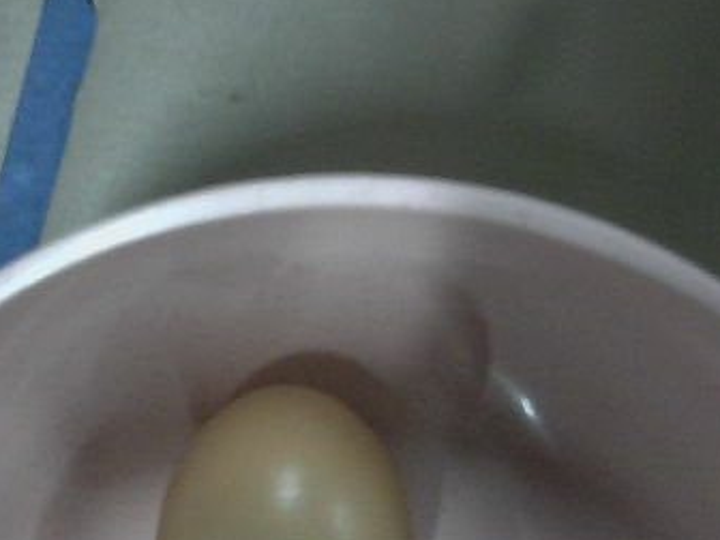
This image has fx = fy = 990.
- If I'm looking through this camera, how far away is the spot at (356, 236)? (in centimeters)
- It's roughly 13.6 cm from the lens.
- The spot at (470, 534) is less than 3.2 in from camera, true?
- No
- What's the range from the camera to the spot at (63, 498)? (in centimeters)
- Depth: 16.9 cm.
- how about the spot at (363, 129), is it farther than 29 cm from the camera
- No
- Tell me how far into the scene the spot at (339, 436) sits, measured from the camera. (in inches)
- The camera is 6.2 in from the spot at (339, 436).
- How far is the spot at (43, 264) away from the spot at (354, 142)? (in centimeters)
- Roughly 8.2 cm.
